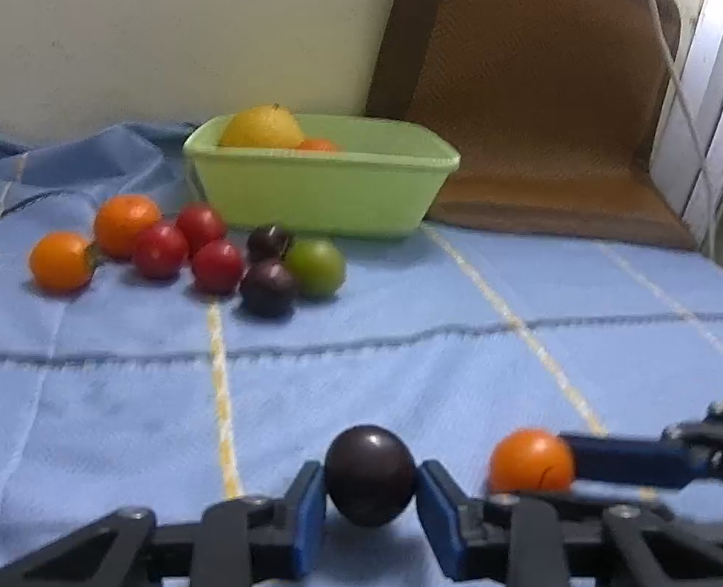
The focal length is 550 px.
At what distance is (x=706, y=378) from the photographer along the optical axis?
27.4 centimetres

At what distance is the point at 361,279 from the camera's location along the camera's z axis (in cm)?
30.0

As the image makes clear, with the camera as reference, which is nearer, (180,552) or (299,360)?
(180,552)

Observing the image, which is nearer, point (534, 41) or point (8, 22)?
point (8, 22)

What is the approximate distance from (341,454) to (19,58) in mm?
413

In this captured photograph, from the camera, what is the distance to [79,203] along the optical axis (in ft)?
1.033

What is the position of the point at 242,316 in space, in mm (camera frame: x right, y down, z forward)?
(-55, 10, 251)

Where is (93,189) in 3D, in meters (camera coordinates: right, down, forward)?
(-0.191, -0.077, 0.357)

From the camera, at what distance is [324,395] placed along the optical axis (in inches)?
8.28

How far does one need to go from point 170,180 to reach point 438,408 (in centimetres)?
29.2

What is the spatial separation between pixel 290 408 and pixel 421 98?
1.175 ft

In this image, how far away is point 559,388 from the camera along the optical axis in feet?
0.792

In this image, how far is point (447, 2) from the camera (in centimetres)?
42.5

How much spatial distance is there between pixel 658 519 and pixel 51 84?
47.0cm

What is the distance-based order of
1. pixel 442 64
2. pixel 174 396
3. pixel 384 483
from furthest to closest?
pixel 442 64
pixel 174 396
pixel 384 483

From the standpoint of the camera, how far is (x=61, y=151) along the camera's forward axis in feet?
1.199

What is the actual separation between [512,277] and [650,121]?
40.3cm

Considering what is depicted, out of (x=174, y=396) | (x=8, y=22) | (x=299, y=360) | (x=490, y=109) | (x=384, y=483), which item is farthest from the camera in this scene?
(x=490, y=109)

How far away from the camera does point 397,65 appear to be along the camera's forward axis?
1.495ft

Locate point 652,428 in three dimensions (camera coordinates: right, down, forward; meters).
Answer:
(0.136, 0.061, 0.226)

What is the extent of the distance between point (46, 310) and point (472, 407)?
7.76 inches

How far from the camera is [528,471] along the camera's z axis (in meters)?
0.166

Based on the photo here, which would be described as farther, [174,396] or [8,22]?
[8,22]
